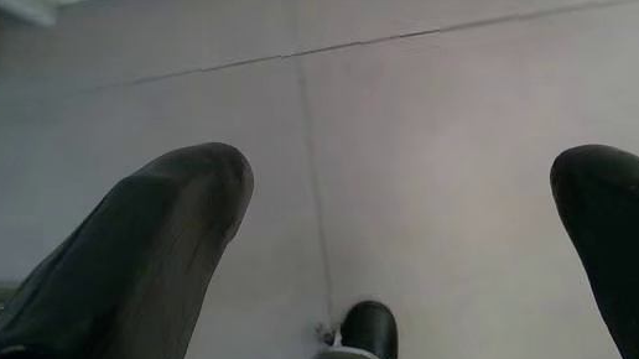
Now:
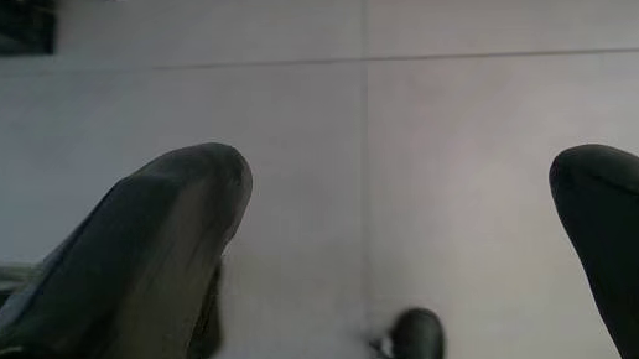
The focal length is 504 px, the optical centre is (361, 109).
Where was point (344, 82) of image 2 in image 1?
[280, 79]
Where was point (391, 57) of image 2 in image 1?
[324, 49]
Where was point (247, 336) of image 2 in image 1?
[210, 345]
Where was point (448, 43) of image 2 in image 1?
[378, 29]
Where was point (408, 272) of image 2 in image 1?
[362, 261]
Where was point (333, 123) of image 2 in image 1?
[273, 122]
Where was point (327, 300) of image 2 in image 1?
[286, 298]
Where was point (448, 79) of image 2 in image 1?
[382, 64]
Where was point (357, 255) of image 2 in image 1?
[310, 250]
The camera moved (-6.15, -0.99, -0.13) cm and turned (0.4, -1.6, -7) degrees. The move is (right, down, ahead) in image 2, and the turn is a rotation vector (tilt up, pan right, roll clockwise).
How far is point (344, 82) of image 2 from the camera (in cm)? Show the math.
In image 1: (280, 79)
Lens distortion: small
Corrected for the turn = (280, 79) rotated by (-0.4, 1.6, 7) degrees = (298, 74)
Parallax in x = 298 - 344 = -46 px
Pixels from centre = 298 - 361 = -63 px
Depth = (focal length · move right - pixels from centre · move ahead) / parallax = (504 · (-6.15) - (-63) · (-0.13)) / (-46) = (-3099.6 - 8.19) / (-46) = -3107.79 / (-46) = 67.6 cm
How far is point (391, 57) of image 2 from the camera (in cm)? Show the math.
In image 1: (324, 49)
Lens distortion: small
Corrected for the turn = (324, 49) rotated by (-0.4, 1.6, 7) degrees = (345, 49)
Parallax in x = 345 - 391 = -46 px
Pixels from centre = 345 - 361 = -16 px
Depth = (focal length · move right - pixels from centre · move ahead) / parallax = (504 · (-6.15) - (-16) · (-0.13)) / (-46) = (-3099.6 - 2.08) / (-46) = -3101.68 / (-46) = 67.4 cm
